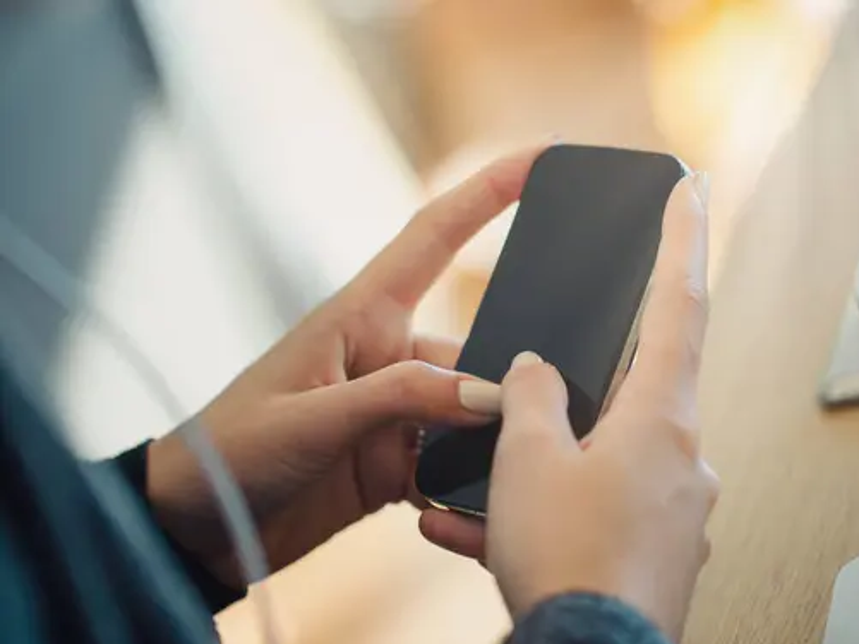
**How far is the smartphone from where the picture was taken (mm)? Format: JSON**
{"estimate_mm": 519}

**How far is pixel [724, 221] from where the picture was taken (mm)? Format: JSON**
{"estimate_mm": 666}

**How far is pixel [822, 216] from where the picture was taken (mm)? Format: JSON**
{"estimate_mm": 637}

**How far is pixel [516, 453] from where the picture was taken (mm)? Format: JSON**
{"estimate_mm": 450}

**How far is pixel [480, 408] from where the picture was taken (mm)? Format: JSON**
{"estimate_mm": 496}

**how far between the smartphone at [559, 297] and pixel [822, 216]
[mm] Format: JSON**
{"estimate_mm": 156}

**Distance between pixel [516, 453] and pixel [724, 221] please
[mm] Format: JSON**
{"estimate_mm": 242}

